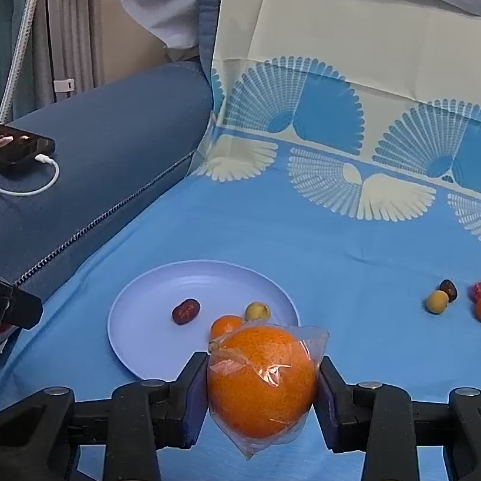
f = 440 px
Suppose you skip the orange at pixel (261, 386) except when it is farther from the camera than the dark red date at pixel (185, 312). Do you skip the orange at pixel (261, 386)?
A. yes
B. no
A

To approach the orange at pixel (261, 386) from the side facing the dark red date at pixel (185, 312), do I come in from the left or right, in the camera view?
A. right
B. left
B

Moving straight at a fixed speed, which of the dark red date at pixel (185, 312) or the orange at pixel (261, 386) would take the camera more seconds to touch?
A. the orange
B. the dark red date
B

